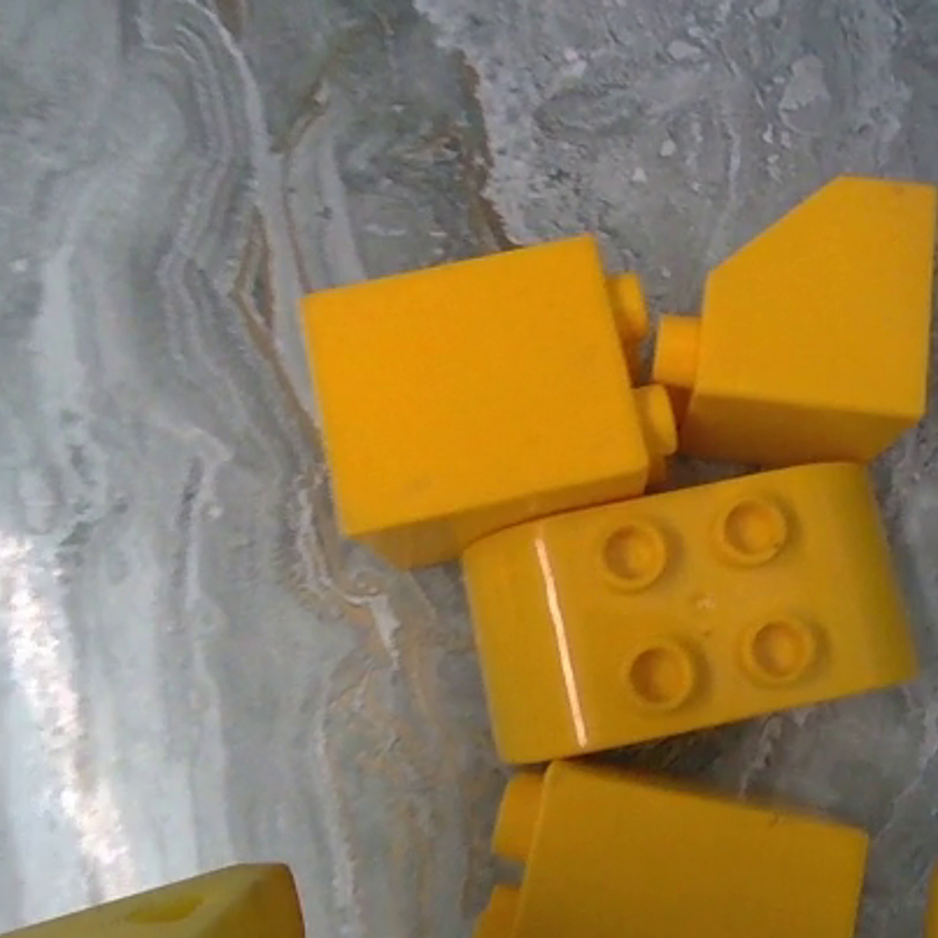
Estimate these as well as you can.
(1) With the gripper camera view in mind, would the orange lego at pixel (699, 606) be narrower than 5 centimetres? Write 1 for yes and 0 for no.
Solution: 1
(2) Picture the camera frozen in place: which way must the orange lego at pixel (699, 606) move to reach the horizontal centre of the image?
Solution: left
